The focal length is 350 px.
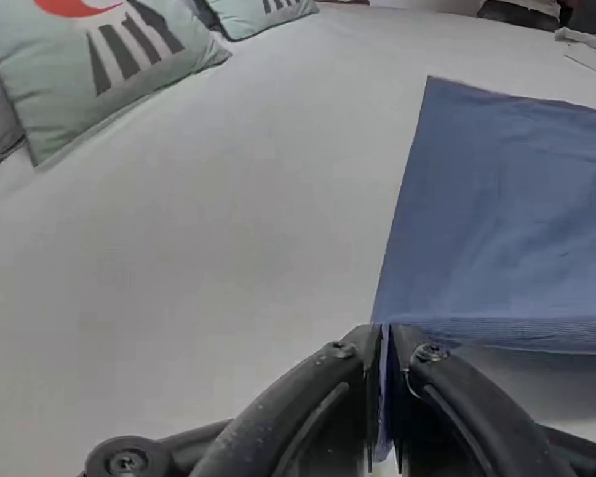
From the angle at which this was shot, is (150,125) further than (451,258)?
Yes

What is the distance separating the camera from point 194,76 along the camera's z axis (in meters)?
0.558

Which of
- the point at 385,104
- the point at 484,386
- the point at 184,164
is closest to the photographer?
the point at 484,386

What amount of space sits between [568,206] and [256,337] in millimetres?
268

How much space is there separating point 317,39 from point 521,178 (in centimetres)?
59.1

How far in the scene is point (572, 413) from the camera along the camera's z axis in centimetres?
14.2

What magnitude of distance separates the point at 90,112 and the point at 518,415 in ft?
1.777

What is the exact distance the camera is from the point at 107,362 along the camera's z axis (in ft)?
0.706

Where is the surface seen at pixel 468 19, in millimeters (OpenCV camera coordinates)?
(518, -703, 870)

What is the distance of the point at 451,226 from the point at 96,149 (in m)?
0.428

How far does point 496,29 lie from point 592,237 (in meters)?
0.898

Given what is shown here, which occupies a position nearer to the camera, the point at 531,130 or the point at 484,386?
the point at 484,386

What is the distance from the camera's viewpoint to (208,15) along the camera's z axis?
0.739m

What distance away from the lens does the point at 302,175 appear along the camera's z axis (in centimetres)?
32.7

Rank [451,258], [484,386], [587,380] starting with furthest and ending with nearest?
[451,258]
[587,380]
[484,386]

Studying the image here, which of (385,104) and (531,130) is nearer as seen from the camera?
(531,130)

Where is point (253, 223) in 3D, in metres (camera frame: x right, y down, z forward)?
(-0.037, -0.011, 0.290)

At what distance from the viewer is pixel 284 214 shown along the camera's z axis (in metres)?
0.293

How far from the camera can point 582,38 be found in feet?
2.147

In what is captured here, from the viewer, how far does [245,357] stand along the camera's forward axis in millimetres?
210

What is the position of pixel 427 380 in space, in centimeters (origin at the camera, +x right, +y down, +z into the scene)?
(2.9, 3.5, 7.7)

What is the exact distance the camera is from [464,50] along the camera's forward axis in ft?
1.984
